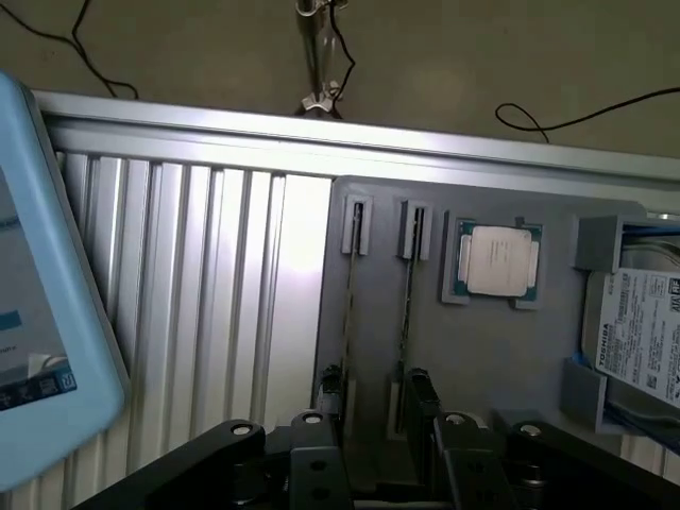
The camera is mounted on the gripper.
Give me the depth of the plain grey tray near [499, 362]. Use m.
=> Estimated at 0.271m.
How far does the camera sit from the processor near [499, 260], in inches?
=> Depth: 10.0in.
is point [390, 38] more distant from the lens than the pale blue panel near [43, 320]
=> yes
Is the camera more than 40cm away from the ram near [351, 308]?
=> no
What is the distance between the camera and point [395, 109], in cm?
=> It's about 112.2cm away.
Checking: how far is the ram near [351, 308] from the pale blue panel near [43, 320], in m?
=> They're about 0.176m apart.
